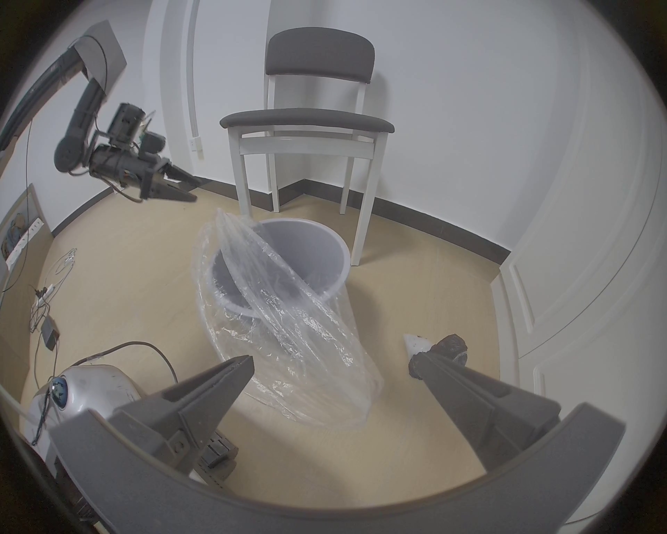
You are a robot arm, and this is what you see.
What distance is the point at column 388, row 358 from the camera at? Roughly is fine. 40 centimeters.
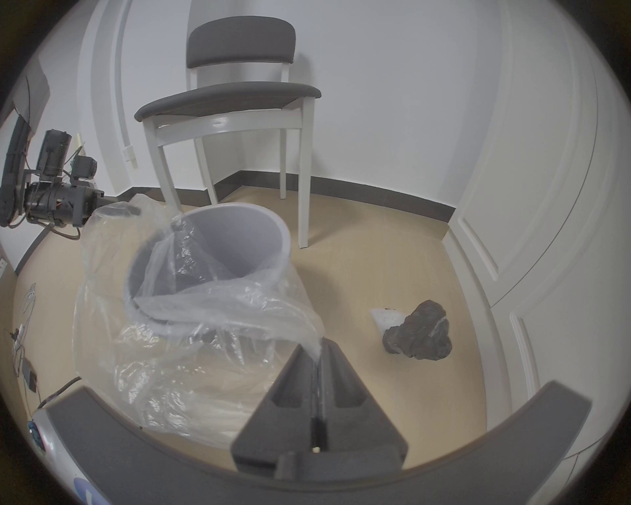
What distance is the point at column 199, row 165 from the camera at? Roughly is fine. 58 centimeters.
